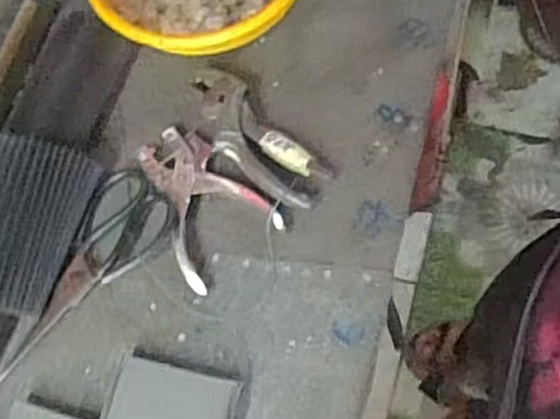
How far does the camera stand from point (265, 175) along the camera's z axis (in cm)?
64.9

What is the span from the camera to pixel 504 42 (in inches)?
63.68

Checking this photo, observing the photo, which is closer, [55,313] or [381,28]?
[55,313]

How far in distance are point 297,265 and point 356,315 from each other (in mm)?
67

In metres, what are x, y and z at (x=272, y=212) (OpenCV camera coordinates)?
(-0.007, 0.002, 0.643)

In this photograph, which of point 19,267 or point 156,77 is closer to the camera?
point 19,267

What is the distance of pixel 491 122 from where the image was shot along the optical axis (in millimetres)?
1596

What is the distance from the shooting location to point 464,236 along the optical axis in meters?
1.529

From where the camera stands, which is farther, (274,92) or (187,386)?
(274,92)

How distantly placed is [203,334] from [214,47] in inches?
10.53

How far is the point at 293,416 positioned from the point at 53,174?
0.305 metres

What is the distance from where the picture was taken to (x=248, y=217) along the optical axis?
648 mm

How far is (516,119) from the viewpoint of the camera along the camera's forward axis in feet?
5.220

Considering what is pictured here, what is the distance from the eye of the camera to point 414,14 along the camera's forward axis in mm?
714

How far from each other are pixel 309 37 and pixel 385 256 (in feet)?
0.777

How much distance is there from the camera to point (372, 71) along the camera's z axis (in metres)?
0.688

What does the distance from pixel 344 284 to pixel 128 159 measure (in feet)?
0.792

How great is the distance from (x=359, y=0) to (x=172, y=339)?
38.3 cm

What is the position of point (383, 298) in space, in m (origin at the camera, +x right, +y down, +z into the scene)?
(0.088, 0.075, 0.619)

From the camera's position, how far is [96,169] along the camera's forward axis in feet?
2.205

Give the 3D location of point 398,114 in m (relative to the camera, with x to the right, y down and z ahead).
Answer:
(0.111, -0.090, 0.665)
